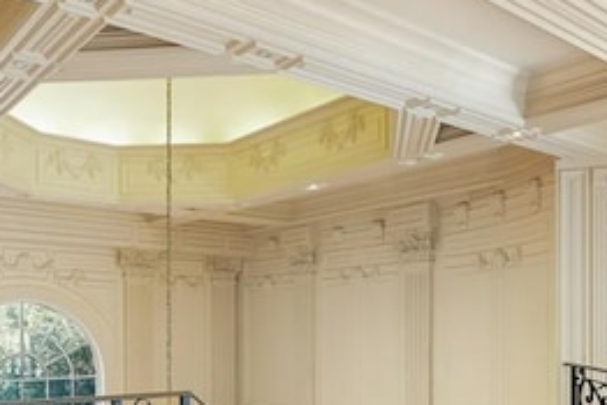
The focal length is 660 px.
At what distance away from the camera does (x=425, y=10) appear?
11.1 feet

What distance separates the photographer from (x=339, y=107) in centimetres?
597

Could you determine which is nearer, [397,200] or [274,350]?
[397,200]

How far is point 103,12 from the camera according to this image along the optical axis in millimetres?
2903

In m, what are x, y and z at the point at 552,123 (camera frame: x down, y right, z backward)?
(-0.46, 1.54, -4.23)

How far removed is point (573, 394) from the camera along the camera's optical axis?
14.9 ft

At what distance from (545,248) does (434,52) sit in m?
2.38

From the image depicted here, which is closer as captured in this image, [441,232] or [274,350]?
[441,232]

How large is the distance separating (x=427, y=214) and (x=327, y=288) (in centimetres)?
175

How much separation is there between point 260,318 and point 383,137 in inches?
159

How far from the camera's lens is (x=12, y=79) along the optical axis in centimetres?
363

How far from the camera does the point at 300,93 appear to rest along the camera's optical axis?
21.1 feet

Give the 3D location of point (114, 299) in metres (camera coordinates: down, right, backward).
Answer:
(1.22, -2.31, -8.00)

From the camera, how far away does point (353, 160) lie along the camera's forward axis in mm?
5724

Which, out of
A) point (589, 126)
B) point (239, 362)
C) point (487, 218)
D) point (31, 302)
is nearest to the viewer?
point (589, 126)

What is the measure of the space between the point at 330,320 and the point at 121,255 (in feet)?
8.75

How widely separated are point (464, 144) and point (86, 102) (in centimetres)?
360

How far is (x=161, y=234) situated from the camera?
8397 millimetres

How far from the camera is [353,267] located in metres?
7.54

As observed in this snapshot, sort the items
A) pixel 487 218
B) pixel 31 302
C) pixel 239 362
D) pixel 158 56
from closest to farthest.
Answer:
pixel 158 56 → pixel 487 218 → pixel 31 302 → pixel 239 362

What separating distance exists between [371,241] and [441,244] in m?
0.94

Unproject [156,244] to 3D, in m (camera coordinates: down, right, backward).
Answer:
(0.56, -1.84, -8.34)

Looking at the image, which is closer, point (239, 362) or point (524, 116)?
point (524, 116)
